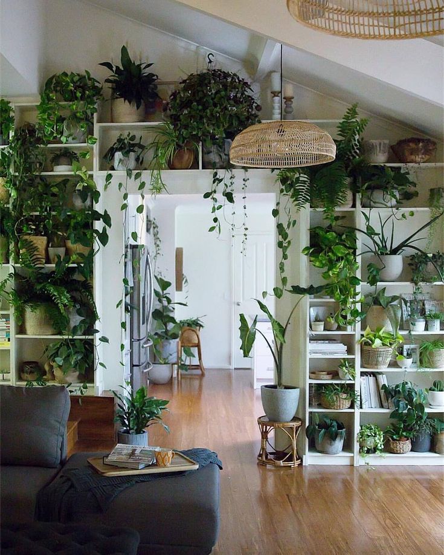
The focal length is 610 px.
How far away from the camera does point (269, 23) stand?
3.66 metres

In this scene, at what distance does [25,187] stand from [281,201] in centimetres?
203

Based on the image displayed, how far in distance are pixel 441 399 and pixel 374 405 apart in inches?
19.9

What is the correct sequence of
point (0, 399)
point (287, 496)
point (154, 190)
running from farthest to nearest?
1. point (154, 190)
2. point (287, 496)
3. point (0, 399)

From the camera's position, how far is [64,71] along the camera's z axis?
16.0 ft

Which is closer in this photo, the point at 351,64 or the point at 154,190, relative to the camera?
the point at 351,64

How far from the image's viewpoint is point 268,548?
3.25m

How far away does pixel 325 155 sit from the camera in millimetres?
3844

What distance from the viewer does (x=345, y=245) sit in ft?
15.1

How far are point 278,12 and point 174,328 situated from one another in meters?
4.99

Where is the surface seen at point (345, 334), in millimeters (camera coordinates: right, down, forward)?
(986, 455, 4855)

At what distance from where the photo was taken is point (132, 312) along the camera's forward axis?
17.4 feet

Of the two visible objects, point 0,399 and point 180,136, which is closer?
point 0,399

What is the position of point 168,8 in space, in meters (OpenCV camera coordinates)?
(-0.38, -1.93, 4.38)

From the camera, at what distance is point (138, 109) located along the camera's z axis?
479 cm

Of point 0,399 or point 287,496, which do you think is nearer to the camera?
point 0,399

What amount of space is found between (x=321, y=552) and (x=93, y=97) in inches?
140

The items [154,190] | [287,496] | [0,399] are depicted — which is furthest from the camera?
[154,190]

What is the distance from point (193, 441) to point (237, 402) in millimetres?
1644

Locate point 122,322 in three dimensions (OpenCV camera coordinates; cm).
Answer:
(-78, 36, 482)

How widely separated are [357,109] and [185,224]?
4.70m

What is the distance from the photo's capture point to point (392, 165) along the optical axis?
468 cm

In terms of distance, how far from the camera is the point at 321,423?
4.74 meters
